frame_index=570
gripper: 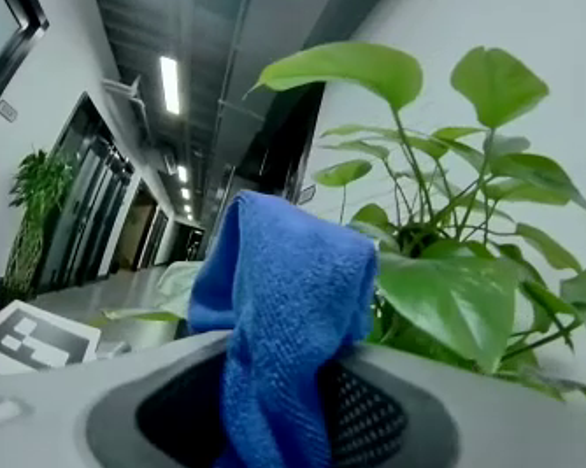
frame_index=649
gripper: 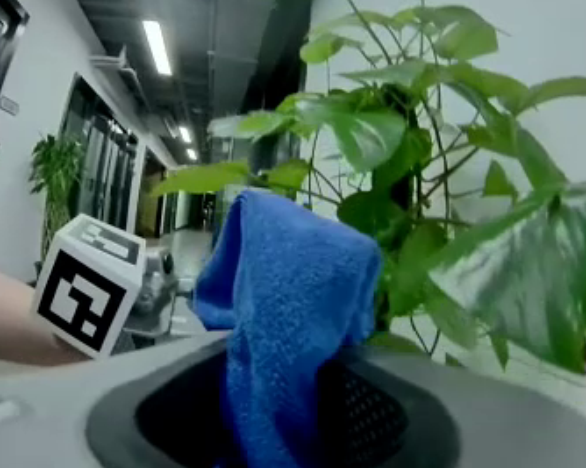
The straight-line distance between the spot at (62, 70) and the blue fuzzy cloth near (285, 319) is 3.7 m.
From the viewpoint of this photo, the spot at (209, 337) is 0.1 m away.
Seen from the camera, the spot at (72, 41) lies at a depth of 2.0 m.
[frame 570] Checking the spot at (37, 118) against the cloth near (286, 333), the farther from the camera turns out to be the spot at (37, 118).
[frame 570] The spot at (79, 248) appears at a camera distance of 3.5 m.
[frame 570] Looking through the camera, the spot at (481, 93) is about 0.2 m away.
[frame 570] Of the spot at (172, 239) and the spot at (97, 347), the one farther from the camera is the spot at (172, 239).
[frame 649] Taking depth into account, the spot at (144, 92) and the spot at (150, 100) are 0.3 m apart.
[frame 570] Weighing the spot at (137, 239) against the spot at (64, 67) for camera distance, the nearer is the spot at (64, 67).
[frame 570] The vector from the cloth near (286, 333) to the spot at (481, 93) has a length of 0.3 m.
